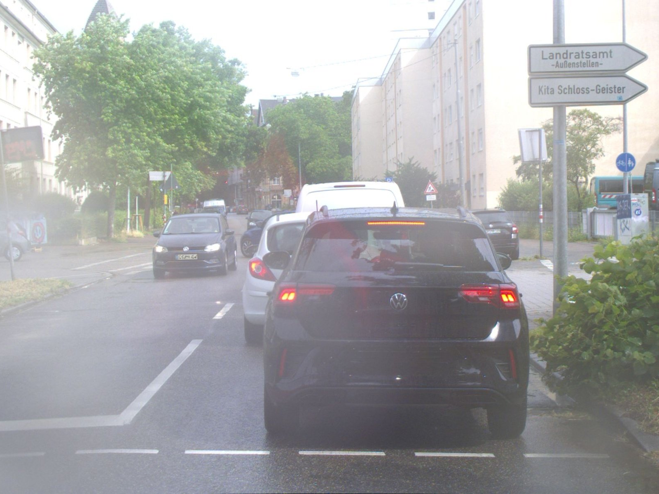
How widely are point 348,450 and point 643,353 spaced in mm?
2813

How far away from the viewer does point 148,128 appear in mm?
64943

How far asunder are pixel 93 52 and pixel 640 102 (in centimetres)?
5167

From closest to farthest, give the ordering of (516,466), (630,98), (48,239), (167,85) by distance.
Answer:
(516,466), (630,98), (48,239), (167,85)

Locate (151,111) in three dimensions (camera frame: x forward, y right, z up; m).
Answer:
(65.45, -8.28, 6.23)

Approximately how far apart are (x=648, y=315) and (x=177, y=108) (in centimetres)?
5731

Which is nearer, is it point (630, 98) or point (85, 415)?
point (85, 415)

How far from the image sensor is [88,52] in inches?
2601

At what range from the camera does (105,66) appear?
214ft

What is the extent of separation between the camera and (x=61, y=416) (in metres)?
10.8

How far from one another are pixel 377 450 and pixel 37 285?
19.6 meters

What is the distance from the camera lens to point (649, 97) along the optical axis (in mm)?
16556

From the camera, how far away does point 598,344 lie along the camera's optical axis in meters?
10.7

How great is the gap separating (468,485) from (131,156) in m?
57.2

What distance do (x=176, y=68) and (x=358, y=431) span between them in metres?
57.7

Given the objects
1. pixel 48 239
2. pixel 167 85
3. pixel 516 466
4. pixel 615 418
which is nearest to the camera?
pixel 516 466

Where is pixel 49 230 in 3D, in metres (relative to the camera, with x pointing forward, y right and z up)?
(55.63, -11.05, 0.64)

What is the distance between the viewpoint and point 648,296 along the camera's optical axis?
35.6 ft

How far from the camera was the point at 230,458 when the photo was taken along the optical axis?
8.89m

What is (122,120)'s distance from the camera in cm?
6500

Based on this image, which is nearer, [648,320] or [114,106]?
[648,320]

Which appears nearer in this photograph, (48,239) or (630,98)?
(630,98)

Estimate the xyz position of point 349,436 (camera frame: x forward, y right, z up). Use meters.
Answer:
(9.00, 0.12, -1.20)
